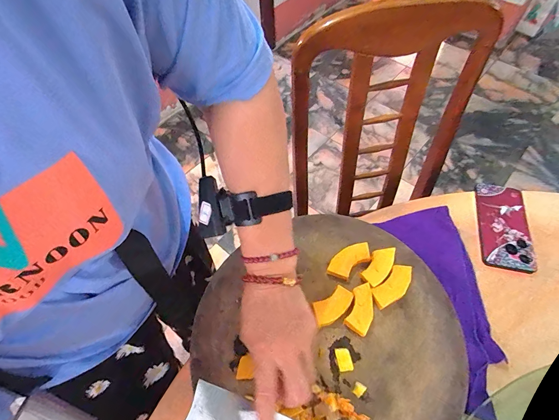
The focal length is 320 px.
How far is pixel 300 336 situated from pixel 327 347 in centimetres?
11.8

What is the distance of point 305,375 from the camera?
1.004 ft

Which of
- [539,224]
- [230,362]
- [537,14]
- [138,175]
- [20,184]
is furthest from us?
[537,14]

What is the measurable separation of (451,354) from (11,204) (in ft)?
1.54

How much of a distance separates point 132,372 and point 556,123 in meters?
2.13

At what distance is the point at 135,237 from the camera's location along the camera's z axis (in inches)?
12.57

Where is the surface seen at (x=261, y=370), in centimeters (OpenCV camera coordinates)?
(-1.7, 15.5, 30.9)

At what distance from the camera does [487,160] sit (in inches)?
61.33

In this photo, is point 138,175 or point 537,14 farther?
point 537,14

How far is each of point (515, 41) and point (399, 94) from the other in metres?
2.21

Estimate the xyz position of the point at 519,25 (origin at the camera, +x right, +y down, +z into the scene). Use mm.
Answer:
(1548, -1187, 2048)

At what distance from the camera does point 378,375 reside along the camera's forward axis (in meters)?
0.40

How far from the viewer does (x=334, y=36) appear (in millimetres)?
473

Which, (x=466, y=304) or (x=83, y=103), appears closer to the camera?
(x=83, y=103)

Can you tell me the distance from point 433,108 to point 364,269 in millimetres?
1572

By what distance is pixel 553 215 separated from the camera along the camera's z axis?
0.56 meters

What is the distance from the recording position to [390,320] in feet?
1.42

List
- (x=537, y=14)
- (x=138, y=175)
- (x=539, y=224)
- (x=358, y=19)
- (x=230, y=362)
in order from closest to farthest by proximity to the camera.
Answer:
(x=138, y=175)
(x=230, y=362)
(x=358, y=19)
(x=539, y=224)
(x=537, y=14)

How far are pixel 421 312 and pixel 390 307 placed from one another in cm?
4.2

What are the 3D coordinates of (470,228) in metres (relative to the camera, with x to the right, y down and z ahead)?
(0.328, 0.033, 0.546)

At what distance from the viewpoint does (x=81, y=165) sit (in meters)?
0.19

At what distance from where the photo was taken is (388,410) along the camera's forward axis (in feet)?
1.24

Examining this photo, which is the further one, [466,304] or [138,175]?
[466,304]
